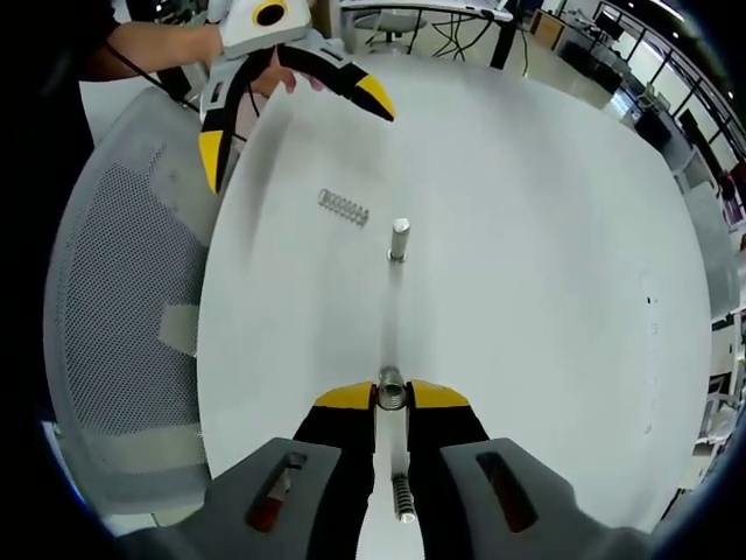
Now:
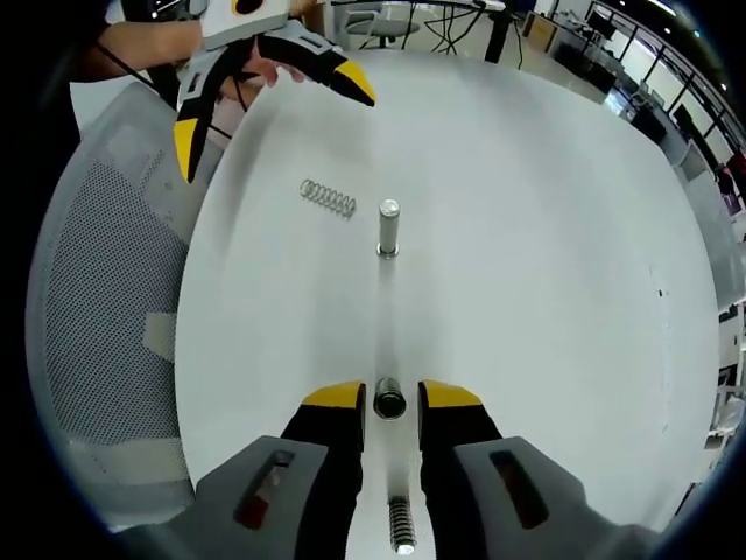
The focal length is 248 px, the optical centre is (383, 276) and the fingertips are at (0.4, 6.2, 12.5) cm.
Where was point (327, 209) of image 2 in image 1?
[342, 217]
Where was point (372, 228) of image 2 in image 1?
[383, 235]
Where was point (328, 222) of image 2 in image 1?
[342, 229]
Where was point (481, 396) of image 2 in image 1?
[469, 397]
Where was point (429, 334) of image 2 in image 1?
[430, 334]
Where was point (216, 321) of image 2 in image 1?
[237, 320]
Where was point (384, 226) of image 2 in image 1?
[395, 239]
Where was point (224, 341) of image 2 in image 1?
[245, 338]
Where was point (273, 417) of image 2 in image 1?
[285, 406]
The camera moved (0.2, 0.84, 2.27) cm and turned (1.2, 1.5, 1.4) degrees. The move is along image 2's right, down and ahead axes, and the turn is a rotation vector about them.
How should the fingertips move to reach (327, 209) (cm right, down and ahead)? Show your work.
Same point in image 1: (342, 217)
Lens distortion: too large to triangulate
Depth by eye: about 20.0 cm
Right of the camera: about -4.7 cm
Down from the camera: about -5.6 cm
From the fingertips = (right, down, depth) - fingertips = (-4.7, -5.6, 20.0) - (0.4, 6.2, 12.5) = (-5.1, -11.8, 7.5) cm
If I closed now, would that point be between the fingertips? no
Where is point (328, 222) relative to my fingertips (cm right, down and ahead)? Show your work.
Same point in image 1: (342, 229)
Lens distortion: too large to triangulate
Depth by eye: about 19.6 cm
Right of the camera: about -4.5 cm
Down from the camera: about -4.5 cm
From the fingertips = (right, down, depth) - fingertips = (-4.5, -4.5, 19.6) - (0.4, 6.2, 12.5) = (-4.9, -10.7, 7.1) cm
If I closed now, would that point be between the fingertips? no
